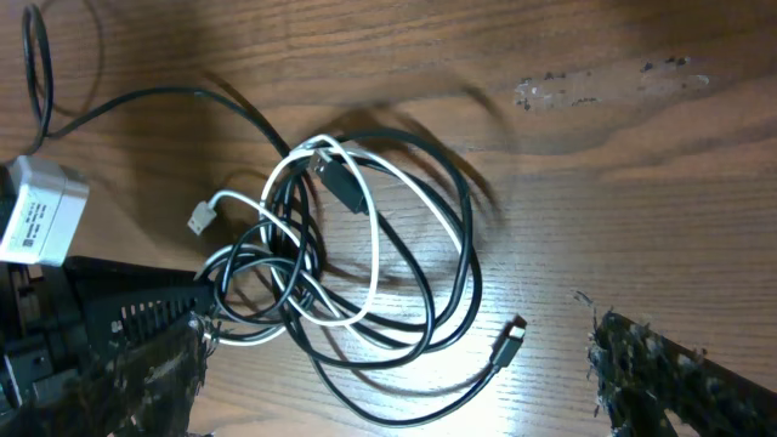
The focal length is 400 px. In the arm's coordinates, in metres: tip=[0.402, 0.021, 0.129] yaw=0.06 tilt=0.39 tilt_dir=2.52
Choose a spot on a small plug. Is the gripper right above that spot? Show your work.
Small plug: pixel (511, 339)
Where the gripper would land: (459, 238)
Gap right in the image ≈ 0.032 m
Gap up in the image ≈ -0.059 m
Image right, in the arm's axes = (cos(yaw), sin(yaw)) = (cos(0.06), sin(0.06)) = (0.998, 0.060)
Image up, in the arm's axes = (-sin(yaw), cos(yaw)) = (-0.060, 0.998)
Move = gap right * image right + gap up * image up = 0.032 * (0.998, 0.060) + (-0.059) * (-0.060, 0.998) = (0.035, -0.057) m
New position = tip + move = (0.402, 0.021) + (0.035, -0.057) = (0.437, -0.036) m
Length of the move = sqrt(0.035^2 + (-0.057)^2) = 0.067 m
Lined up (within 0.02 m)? 0.067 >= 0.02, so no
